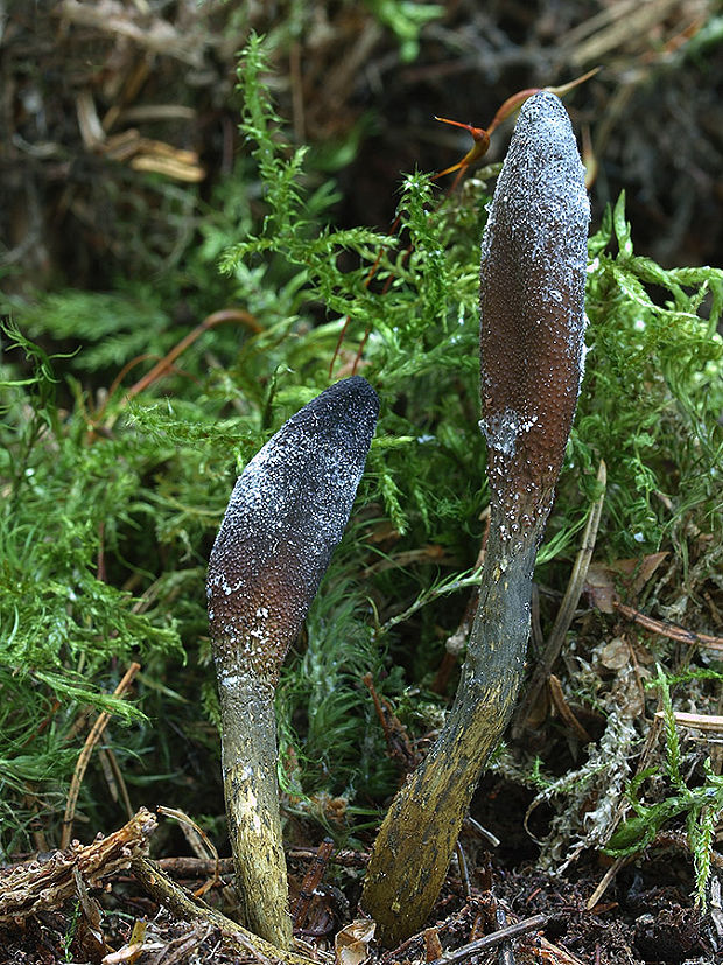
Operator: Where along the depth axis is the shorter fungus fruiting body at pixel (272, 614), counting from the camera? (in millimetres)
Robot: Its depth is about 109 mm.
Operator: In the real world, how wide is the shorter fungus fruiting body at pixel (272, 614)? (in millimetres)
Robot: The shorter fungus fruiting body at pixel (272, 614): about 7 mm.
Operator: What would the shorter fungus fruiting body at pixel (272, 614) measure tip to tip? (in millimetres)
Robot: around 43 mm
